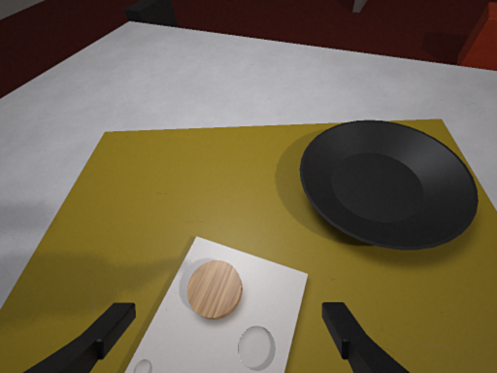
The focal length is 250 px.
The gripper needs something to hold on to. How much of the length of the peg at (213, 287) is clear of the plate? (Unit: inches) 0.4 inches.
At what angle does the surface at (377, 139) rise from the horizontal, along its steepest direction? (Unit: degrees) 32 deg.
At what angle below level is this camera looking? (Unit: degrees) 54 deg.
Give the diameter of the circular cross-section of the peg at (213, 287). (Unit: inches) 1.8 inches.
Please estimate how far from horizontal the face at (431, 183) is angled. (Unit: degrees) 26 deg.
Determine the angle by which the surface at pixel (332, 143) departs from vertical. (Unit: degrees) 56 deg.
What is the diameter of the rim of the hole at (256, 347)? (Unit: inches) 1.1 inches.
